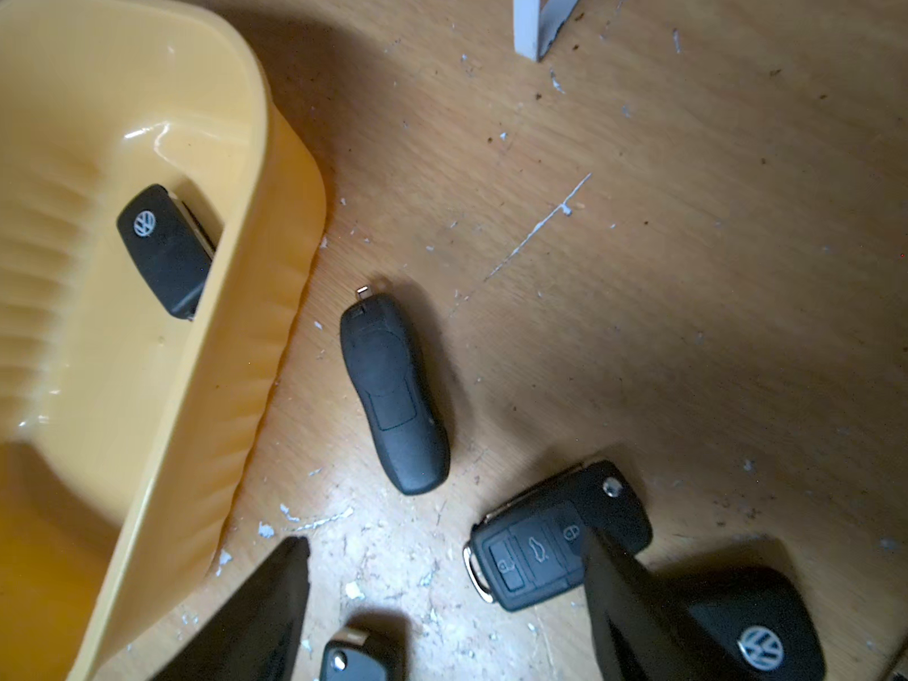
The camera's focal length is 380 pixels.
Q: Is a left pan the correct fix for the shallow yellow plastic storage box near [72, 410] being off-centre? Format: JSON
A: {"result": "yes"}
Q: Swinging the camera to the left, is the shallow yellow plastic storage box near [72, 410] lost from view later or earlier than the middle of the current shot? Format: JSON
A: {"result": "later"}
